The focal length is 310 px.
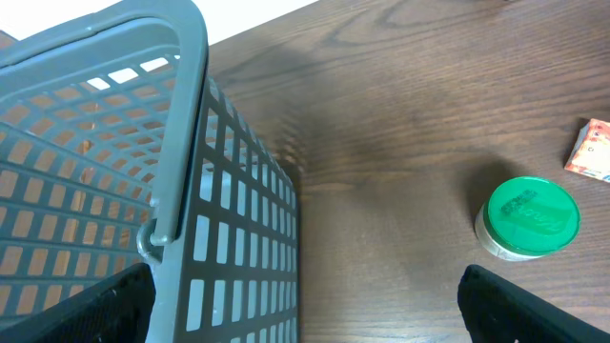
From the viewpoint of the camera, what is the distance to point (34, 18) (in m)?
0.509

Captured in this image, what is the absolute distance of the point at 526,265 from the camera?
316 millimetres

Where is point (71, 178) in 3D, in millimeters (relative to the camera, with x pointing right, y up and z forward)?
(-276, -8, 359)

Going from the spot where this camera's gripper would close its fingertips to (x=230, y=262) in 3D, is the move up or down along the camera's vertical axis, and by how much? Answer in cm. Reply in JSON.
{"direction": "down", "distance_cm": 2.7}

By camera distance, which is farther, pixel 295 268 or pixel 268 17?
pixel 268 17

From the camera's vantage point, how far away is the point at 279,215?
0.316 metres

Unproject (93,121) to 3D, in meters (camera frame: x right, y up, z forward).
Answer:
(-0.223, 0.053, 0.320)

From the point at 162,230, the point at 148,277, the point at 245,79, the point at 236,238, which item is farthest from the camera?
the point at 245,79

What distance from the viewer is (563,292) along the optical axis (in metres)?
0.299

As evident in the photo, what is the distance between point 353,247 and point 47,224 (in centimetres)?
34.4

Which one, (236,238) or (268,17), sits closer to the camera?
(236,238)

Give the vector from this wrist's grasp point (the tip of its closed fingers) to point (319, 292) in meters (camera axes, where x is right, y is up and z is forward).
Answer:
(0.016, -0.113, 0.283)

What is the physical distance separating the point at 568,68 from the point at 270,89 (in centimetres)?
39.9

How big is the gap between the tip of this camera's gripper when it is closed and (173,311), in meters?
0.072

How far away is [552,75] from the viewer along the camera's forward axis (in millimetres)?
366

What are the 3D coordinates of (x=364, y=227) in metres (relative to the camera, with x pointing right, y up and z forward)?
(0.071, -0.069, 0.384)

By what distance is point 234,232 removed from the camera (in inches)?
8.53

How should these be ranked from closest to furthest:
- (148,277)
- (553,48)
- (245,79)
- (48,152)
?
(148,277) < (48,152) < (553,48) < (245,79)

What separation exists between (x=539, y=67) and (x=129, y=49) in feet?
1.454

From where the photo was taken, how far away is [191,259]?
0.164 meters

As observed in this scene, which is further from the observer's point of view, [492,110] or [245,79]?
[245,79]

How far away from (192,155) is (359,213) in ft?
0.911

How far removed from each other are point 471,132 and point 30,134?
0.491 meters

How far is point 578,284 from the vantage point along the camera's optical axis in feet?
0.975

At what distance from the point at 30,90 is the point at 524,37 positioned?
1.805ft

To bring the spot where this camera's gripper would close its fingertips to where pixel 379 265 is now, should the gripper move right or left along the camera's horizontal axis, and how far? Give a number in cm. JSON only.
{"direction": "right", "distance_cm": 8.6}

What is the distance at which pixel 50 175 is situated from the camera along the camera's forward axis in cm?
34.0
